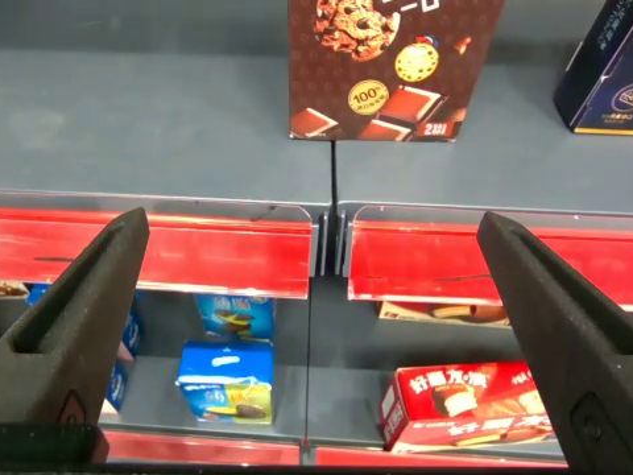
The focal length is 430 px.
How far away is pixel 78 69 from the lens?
0.279 metres

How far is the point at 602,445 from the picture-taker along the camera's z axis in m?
0.082

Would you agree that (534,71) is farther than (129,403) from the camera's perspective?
No

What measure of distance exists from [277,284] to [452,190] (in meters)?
0.102

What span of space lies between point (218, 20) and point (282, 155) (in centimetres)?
15.9

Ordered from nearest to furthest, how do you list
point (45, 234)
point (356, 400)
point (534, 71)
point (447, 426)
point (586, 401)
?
point (586, 401), point (45, 234), point (534, 71), point (447, 426), point (356, 400)

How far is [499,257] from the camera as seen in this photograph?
119mm

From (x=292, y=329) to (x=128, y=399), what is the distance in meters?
0.244

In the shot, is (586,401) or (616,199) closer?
(586,401)

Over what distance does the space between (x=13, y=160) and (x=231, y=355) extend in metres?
0.311

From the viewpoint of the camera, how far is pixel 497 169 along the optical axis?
234 millimetres

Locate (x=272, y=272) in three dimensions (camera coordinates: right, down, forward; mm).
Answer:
(-23, 18, 222)

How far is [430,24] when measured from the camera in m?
0.198

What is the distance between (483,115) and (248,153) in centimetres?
14.1

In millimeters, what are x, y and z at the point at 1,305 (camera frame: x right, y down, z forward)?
(-452, 98, 584)

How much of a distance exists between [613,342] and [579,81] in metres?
0.213

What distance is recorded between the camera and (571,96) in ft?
0.831

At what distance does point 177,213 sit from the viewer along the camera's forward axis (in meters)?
0.217

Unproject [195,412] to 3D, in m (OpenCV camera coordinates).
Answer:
(-0.148, 0.214, 0.517)

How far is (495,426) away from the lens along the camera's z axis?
0.488 metres

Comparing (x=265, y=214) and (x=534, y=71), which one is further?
(x=534, y=71)

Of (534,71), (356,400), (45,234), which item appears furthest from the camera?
(356,400)

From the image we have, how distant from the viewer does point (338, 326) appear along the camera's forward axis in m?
0.643
